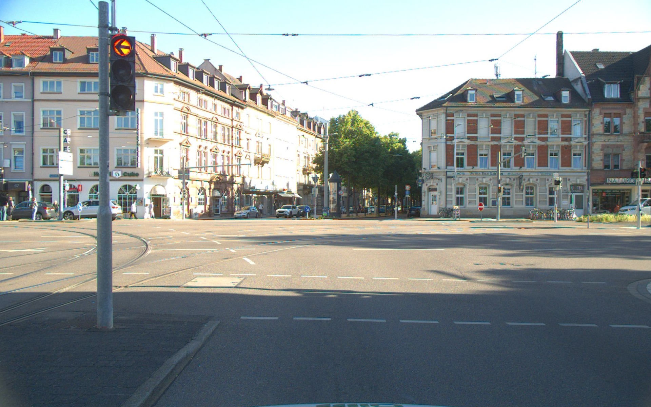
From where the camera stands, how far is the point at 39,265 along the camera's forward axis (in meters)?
12.2

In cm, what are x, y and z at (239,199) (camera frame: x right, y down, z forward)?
(-1268, -9, 7584)

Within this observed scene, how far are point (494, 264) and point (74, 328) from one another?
9.77 meters

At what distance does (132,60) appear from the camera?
20.3 feet

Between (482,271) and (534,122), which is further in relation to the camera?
(534,122)

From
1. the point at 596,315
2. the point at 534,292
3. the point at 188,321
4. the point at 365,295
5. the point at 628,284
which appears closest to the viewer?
the point at 188,321

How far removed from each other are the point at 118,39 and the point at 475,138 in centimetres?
5487

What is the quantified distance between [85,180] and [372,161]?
3321 cm

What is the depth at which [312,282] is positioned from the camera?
10.0 m

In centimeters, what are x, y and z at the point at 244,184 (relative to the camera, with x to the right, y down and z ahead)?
(-1203, -206, 7653)

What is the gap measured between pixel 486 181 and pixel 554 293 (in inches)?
1980

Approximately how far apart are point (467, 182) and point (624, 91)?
19.5 meters

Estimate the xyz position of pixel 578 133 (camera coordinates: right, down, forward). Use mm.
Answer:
(26491, -6801, 58647)

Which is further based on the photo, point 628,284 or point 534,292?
point 628,284

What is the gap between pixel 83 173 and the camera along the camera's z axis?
57025mm

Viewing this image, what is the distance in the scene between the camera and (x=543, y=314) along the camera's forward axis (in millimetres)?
7587

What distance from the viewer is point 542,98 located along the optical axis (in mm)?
58964

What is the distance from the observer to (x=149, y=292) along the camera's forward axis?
28.0 ft

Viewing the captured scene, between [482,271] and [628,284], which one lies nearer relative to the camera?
[628,284]

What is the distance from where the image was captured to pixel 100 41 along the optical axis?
608 cm

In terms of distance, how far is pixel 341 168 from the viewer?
70698 millimetres

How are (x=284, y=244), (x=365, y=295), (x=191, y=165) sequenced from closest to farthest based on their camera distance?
(x=365, y=295) → (x=284, y=244) → (x=191, y=165)

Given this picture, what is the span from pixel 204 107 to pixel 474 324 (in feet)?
207
